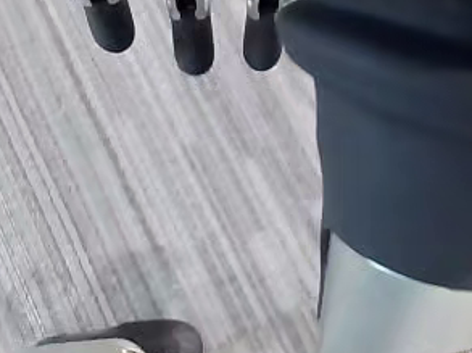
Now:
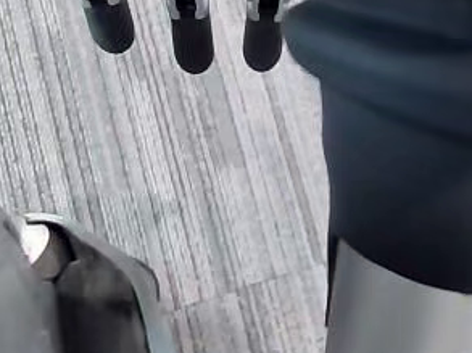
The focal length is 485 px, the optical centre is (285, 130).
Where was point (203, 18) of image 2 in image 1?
on the gripper
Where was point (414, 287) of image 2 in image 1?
on the gripper
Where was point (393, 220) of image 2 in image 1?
on the gripper
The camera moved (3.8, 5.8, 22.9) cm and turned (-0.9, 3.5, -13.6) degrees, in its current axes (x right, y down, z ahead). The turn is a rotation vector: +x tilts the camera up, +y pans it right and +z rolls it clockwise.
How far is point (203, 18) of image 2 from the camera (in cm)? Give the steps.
In image 1: it moves with the camera, so can't triangulate
Estimated depth ≈ 16.3 cm
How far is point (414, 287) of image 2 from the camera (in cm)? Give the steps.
In image 1: it moves with the camera, so can't triangulate
Estimated depth ≈ 6.5 cm
